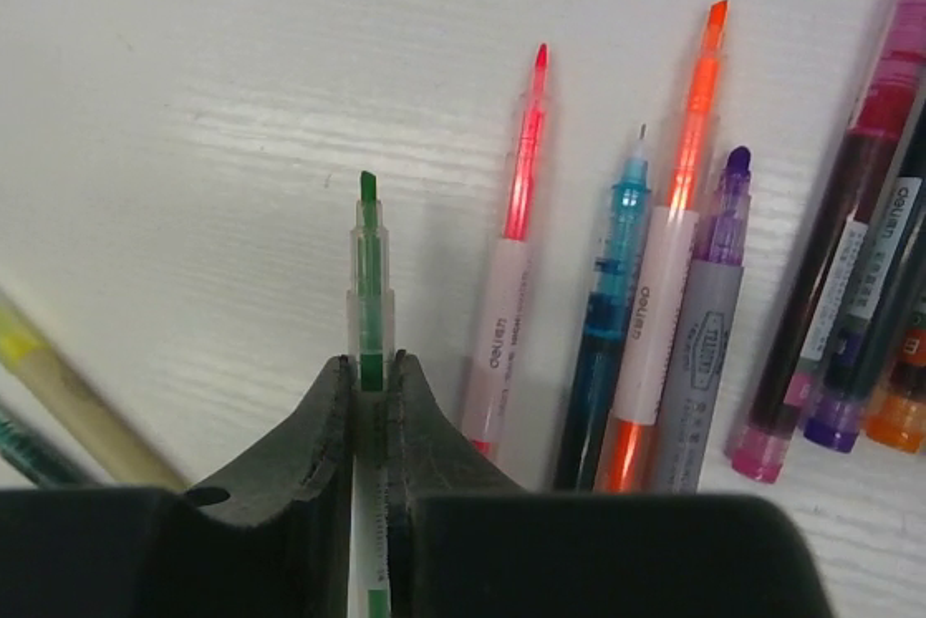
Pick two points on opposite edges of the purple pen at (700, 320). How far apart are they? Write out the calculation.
Real span ≈ 1.0 cm
Edge pixels: (681, 316), (729, 326)
Span in pixels = √((729 - 681)² + (326 - 316)²) = 49 px
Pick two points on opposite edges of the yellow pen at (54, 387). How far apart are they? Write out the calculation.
Real span ≈ 1.2 cm
Edge pixels: (42, 400), (72, 370)
Span in pixels = √((72 - 42)² + (400 - 370)²) = 42 px
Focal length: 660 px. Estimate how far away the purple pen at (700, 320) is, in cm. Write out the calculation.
Depth = focal length · real span / span in pixels = 660 · 1.0 / 49 = 13.5 cm
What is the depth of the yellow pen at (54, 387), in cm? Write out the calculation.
Depth = focal length · real span / span in pixels = 660 · 1.2 / 42 = 18.9 cm
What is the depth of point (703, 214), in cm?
14.4
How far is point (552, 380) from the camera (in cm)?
15.8
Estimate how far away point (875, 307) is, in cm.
13.3
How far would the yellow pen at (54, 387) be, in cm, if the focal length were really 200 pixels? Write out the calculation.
Depth = focal length · real span / span in pixels = 200 · 1.2 / 42 = 5.7 cm
